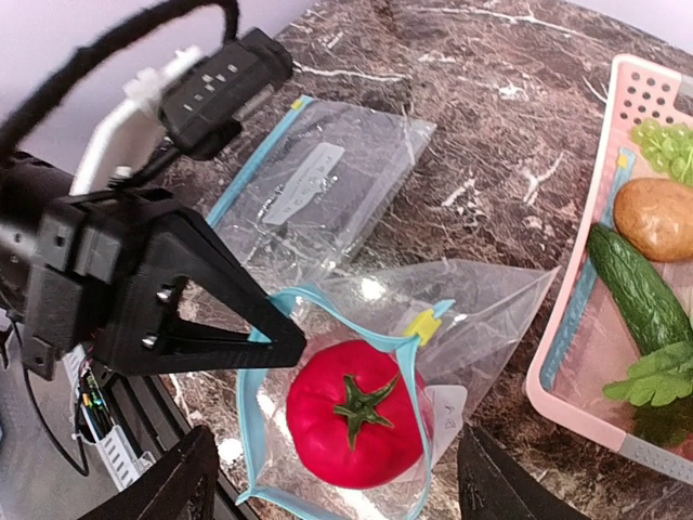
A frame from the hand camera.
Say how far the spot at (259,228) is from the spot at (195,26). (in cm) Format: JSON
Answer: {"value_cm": 38.0}
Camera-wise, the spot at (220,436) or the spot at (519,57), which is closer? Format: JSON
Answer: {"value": "spot at (220,436)"}
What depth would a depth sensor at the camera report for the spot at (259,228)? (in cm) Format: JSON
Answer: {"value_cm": 36.0}
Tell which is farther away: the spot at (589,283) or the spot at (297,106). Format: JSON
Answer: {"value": "spot at (297,106)"}
